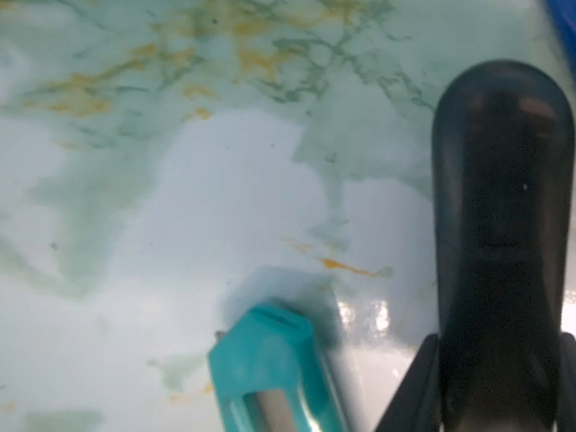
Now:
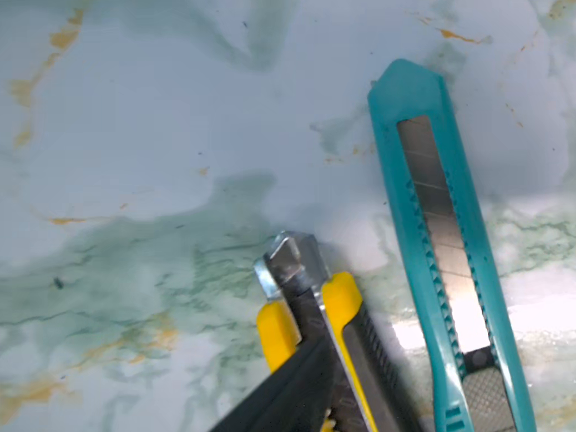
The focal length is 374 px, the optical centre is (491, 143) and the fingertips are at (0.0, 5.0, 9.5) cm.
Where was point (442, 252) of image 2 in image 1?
out of view
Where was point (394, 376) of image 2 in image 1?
out of view
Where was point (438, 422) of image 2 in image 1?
out of view
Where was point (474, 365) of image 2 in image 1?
out of view
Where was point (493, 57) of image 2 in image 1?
[392, 292]
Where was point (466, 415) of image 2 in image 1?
out of view
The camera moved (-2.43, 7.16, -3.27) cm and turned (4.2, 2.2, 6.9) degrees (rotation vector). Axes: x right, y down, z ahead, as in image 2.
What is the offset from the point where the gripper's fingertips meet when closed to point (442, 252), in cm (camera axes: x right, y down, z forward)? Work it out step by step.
Match in image 1: out of view, so can't triangulate
Depth by eye: about 11.7 cm
Right of the camera: about -1.5 cm
Down from the camera: about 3.2 cm
Offset = (right, down, depth) - fingertips = (-1.5, 3.2, 11.7) - (0.0, 5.0, 9.5) = (-1.5, -1.8, 2.2) cm
Would the fingertips close on that exact spot? no
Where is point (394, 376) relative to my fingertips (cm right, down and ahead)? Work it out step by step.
Match in image 1: out of view, so can't triangulate
Depth by eye: about 12.8 cm
Right of the camera: about -3.3 cm
Down from the camera: about 7.5 cm
Offset = (right, down, depth) - fingertips = (-3.3, 7.5, 12.8) - (0.0, 5.0, 9.5) = (-3.3, 2.5, 3.3) cm
Would the fingertips close on that exact spot? no
